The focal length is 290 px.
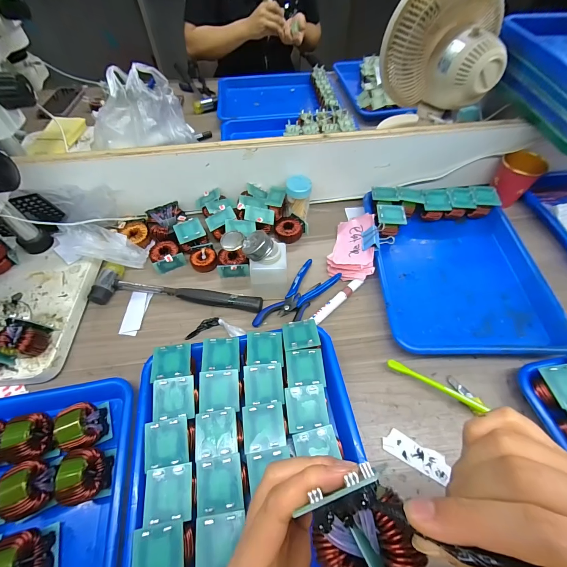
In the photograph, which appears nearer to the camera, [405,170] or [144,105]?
[144,105]

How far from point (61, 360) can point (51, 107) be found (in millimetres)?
833

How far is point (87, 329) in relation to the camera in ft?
1.404

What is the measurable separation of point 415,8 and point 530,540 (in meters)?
0.688

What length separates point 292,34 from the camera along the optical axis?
84.7 centimetres

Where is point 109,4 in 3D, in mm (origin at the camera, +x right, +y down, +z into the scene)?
(-850, -1365, 1403)

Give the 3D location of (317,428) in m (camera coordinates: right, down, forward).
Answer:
(0.037, 0.156, 0.308)

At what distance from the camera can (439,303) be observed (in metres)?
0.452

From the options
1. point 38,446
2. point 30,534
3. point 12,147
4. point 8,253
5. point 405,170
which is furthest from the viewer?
point 405,170

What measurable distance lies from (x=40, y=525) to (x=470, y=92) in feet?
2.747

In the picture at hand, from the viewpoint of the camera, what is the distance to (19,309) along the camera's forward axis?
0.419m

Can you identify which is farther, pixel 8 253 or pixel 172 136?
pixel 172 136

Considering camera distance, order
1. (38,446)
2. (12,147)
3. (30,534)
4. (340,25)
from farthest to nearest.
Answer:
(340,25) > (12,147) > (38,446) > (30,534)

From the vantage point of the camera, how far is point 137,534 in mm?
261

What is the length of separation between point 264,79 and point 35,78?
607mm

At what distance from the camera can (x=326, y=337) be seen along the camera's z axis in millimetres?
390

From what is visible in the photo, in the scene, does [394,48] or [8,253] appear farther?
[394,48]

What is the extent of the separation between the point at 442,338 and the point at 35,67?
852 mm

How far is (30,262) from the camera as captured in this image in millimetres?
470

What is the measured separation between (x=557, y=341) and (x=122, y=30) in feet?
7.041

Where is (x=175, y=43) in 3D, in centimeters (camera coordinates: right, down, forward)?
(-58.2, -128.8, 153.9)

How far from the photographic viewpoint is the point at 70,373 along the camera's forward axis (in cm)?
39.8

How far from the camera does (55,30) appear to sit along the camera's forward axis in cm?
142.8
